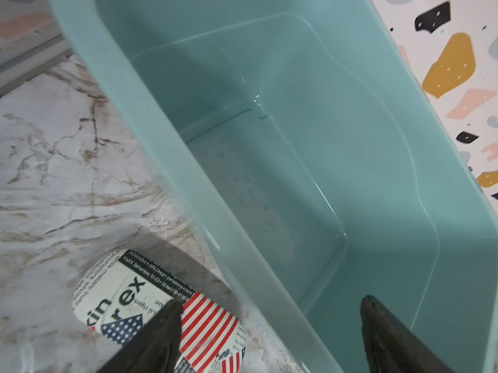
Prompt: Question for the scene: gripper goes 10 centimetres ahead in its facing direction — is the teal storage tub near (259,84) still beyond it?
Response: Yes

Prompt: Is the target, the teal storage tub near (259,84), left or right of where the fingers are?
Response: Left, judging by the image.

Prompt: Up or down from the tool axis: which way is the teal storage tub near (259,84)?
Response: The gripper should go up.

